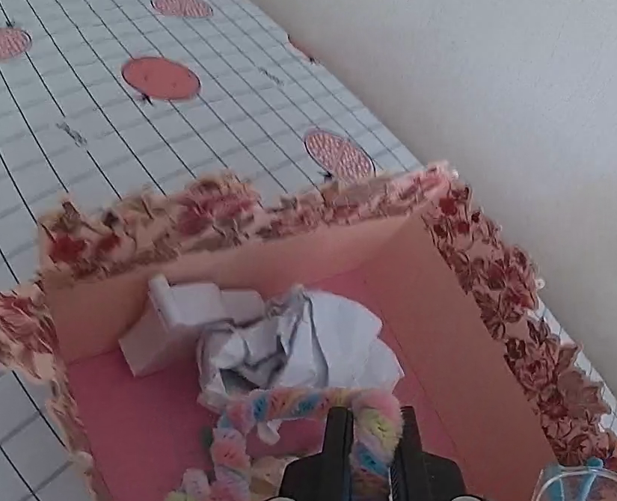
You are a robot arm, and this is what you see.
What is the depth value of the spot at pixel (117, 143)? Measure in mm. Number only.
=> 311
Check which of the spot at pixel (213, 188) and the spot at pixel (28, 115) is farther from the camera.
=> spot at pixel (28, 115)
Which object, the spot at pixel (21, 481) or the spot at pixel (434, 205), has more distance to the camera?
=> spot at pixel (434, 205)
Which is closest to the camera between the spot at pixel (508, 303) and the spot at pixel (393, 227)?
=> spot at pixel (508, 303)
